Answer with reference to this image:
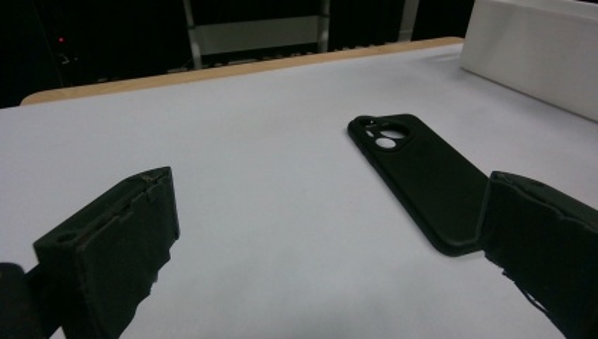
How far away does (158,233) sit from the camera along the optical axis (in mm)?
79

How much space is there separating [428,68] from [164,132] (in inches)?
14.81

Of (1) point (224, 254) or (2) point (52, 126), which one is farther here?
(2) point (52, 126)

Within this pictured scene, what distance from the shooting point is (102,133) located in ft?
0.971

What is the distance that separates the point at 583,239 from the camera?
0.063 m

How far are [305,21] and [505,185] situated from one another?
6.184 feet

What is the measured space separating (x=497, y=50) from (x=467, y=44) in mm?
45

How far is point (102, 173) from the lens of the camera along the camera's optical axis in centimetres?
24.8

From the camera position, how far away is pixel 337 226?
0.208 m

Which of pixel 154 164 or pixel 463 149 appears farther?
pixel 463 149

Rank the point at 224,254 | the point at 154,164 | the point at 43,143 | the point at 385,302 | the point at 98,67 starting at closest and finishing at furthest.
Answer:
the point at 385,302, the point at 224,254, the point at 154,164, the point at 43,143, the point at 98,67

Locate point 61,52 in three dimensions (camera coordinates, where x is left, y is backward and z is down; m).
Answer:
(1.180, -1.507, -0.580)

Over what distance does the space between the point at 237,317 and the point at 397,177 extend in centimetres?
15.0

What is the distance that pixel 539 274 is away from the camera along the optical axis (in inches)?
2.81

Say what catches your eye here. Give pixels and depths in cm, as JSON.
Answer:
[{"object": "white box", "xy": [536, 50], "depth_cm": 35.5}]

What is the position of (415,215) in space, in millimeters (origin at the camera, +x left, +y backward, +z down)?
(-80, -211, 31)

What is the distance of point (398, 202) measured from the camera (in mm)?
227

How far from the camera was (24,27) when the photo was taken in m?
1.017
